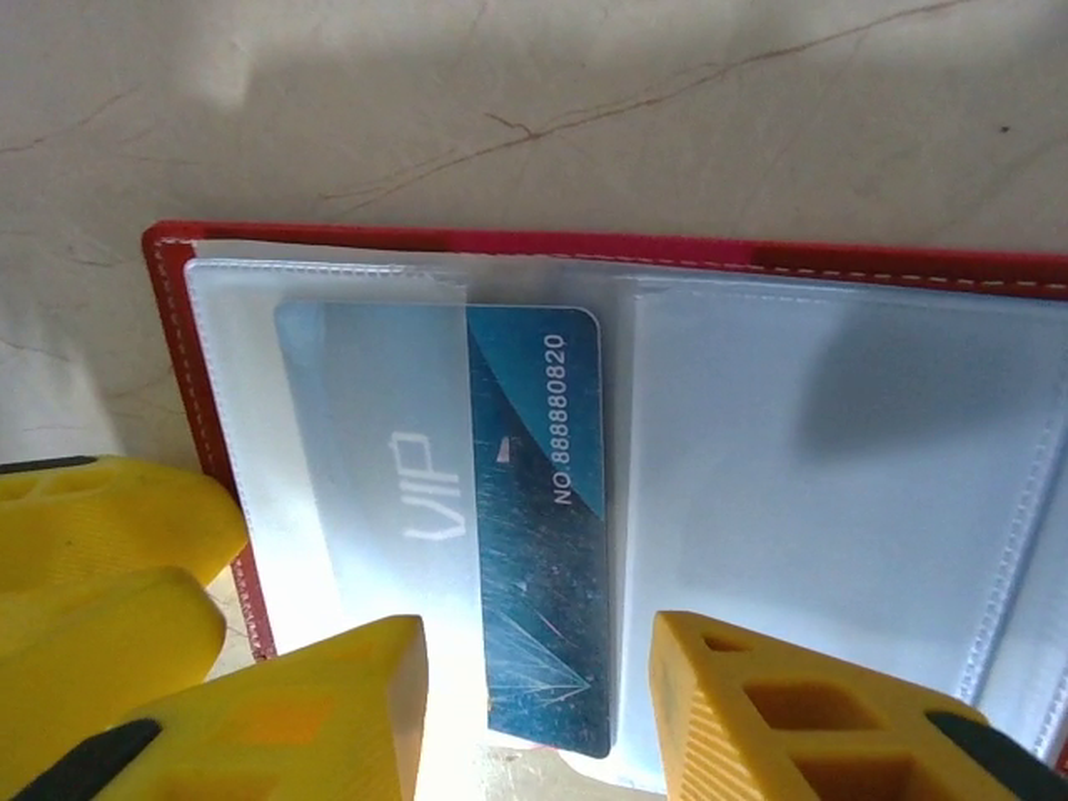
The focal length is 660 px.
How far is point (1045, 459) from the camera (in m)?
0.084
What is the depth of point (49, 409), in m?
0.149
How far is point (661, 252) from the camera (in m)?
0.091
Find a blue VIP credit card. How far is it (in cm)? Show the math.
Position in the image: (526, 501)
Opposite edges: (477, 534), (604, 528)
Size in pixels = √((604 − 477)² + (534 − 528)²) = 127 px
True size ≈ 2.1 cm
Distance from the camera = focal length × true size ÷ size in pixels = 660 × 2.1 ÷ 127 = 10.9 cm
